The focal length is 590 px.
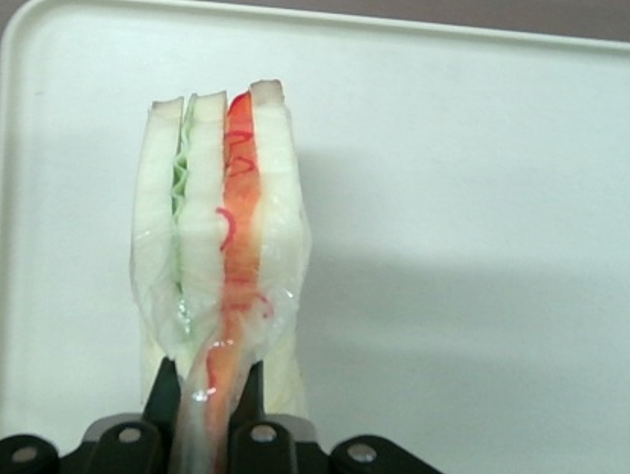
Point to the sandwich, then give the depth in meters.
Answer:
[221, 244], 0.148 meters

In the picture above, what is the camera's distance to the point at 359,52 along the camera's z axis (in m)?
0.302

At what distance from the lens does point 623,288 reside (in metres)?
0.332

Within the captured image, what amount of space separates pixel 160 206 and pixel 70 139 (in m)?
0.172

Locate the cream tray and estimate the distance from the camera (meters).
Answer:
(496, 282), 0.327 meters

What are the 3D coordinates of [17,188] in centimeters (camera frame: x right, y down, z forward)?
(-15.8, -2.6, 29.8)

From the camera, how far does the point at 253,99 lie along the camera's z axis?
18.4 centimetres

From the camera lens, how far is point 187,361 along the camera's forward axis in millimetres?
138

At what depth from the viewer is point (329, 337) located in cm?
32.4

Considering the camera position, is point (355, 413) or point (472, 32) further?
point (355, 413)

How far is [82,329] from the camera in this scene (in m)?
0.313

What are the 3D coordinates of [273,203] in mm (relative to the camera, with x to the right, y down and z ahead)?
(-11, -9, 153)

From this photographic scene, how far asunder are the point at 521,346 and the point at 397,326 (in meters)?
0.067

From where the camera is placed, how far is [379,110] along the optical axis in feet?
1.007

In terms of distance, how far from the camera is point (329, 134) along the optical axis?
1.006 feet

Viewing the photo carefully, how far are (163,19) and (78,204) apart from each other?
0.351 feet

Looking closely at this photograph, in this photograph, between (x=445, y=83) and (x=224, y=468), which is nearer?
(x=224, y=468)

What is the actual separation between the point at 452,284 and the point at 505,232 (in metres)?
0.039

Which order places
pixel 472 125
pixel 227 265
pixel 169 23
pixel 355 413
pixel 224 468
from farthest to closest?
pixel 355 413 → pixel 472 125 → pixel 169 23 → pixel 227 265 → pixel 224 468
